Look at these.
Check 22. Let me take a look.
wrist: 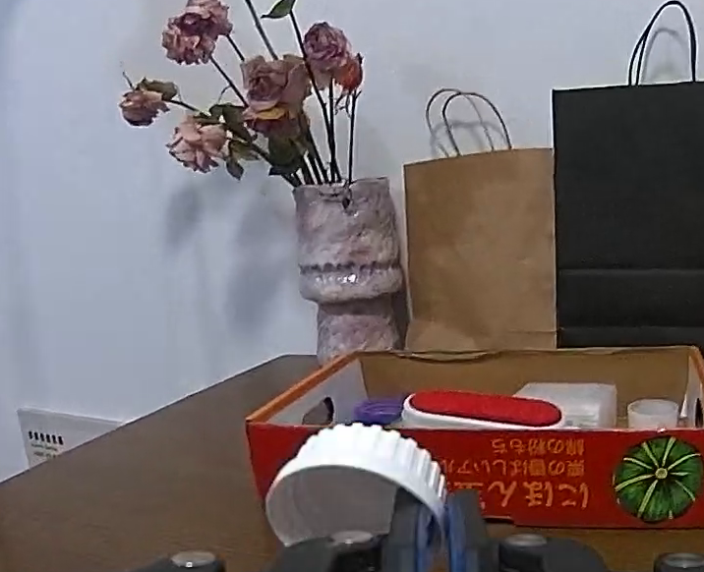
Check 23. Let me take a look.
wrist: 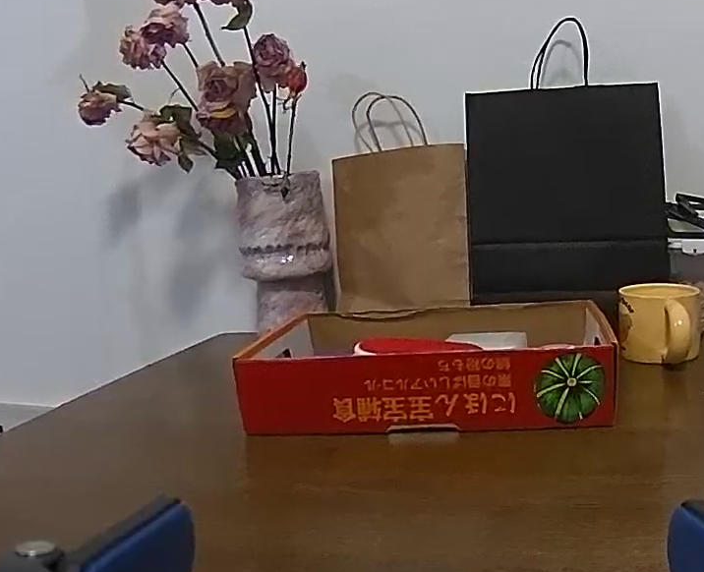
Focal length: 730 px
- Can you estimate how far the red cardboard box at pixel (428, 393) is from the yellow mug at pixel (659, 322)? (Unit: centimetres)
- Just about 30.4cm.
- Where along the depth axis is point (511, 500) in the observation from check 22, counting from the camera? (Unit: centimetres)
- Somewhere near 45.3cm.
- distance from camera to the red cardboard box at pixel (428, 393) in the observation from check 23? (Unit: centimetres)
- It's 59.7cm away.
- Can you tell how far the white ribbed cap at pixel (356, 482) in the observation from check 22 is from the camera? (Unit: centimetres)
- Its depth is about 14.1cm.
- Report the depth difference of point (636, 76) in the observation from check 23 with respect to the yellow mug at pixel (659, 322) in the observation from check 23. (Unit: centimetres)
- It's 19.4cm deeper.
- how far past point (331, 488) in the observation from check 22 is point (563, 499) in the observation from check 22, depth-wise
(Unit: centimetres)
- My estimate is 29.6cm.
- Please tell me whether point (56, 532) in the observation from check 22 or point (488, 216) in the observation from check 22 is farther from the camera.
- I'd go with point (488, 216) in the observation from check 22.
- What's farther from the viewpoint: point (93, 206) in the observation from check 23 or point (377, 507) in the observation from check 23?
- Point (93, 206) in the observation from check 23, it's more distant.
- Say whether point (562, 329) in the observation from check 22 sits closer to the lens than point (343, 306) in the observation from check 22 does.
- yep
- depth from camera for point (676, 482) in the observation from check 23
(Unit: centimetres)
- Around 44.7cm.
